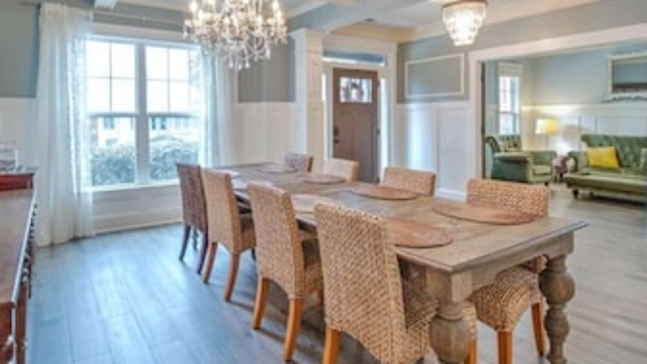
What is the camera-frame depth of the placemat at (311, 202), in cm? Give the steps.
Opposite edges: (291, 199), (327, 200)
Real size across the line of sight ~ 21.8 cm
Size in the image = sqrt((327 - 291)**2 + (200 - 199)**2) = 36 px
Focal length ~ 410 px
Depth = focal length * real size / size in the image = 410 * 21.8 / 36 = 248.3 cm
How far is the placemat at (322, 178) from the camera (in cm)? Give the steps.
Opposite edges: (299, 178), (345, 178)
Real size across the line of sight ~ 37.0 cm
Size in the image = 345 - 299 = 46 px
Depth = focal length * real size / size in the image = 410 * 37.0 / 46 = 329.8 cm
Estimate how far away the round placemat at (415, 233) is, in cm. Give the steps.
Opposite edges: (388, 231), (451, 238)
Real size across the line of sight ~ 26.4 cm
Size in the image = sqrt((451 - 388)**2 + (238 - 231)**2) = 63 px
Depth = focal length * real size / size in the image = 410 * 26.4 / 63 = 171.8 cm
